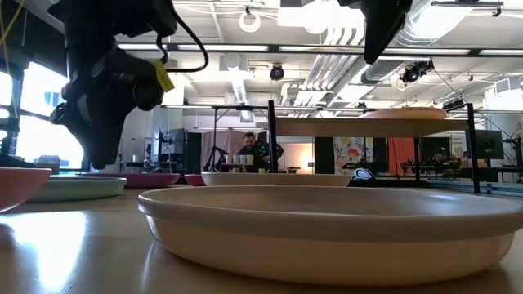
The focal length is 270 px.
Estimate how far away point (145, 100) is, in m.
0.375
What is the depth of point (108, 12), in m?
0.305
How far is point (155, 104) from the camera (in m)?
0.382
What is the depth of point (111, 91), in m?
0.290
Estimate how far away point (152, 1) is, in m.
0.297
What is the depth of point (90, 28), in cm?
31.1
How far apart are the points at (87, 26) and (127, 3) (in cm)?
5.7
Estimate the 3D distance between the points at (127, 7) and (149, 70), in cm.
8.7
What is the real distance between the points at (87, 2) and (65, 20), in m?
0.033
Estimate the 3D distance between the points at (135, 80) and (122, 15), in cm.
9.5
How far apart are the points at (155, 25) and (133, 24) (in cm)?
2.4
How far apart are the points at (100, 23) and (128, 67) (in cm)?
10.8
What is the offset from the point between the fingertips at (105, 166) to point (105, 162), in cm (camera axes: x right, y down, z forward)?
0.8, -0.6, -1.5
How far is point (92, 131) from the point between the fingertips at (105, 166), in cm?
4.7
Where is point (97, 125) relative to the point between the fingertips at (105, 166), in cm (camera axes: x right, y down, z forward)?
0.4, -4.6, -2.3
